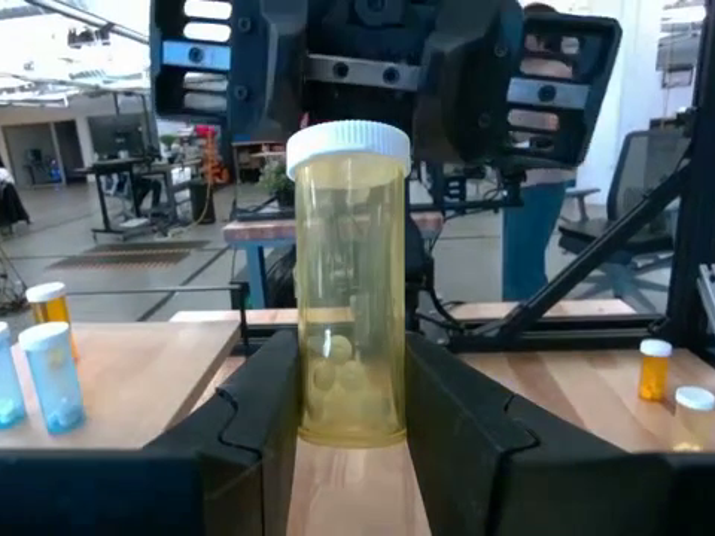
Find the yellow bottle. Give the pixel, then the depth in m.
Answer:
(346, 291), 0.102 m

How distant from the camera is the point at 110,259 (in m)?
4.265

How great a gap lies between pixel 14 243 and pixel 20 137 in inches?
43.25

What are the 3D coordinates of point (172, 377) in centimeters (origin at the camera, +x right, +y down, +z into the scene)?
(-13.1, 7.7, 32.8)

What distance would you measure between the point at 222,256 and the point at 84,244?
1.846 meters

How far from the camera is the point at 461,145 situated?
0.179m

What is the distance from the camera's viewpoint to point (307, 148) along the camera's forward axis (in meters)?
0.108

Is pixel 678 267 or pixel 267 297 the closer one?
pixel 678 267

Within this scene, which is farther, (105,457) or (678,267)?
(678,267)

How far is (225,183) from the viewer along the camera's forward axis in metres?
5.217

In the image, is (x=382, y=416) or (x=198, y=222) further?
(x=198, y=222)

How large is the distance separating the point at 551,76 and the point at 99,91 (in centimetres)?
555.1

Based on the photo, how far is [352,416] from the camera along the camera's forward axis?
96mm

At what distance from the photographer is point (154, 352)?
367 mm

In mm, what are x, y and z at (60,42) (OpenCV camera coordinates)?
(-2932, -2232, 4488)

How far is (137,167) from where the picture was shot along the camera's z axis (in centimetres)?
494.9

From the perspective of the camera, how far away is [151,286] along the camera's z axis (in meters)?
3.473

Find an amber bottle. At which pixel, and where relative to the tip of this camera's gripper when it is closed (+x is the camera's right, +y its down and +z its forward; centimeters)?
[46,307], offset (-23.4, 1.0, 23.2)
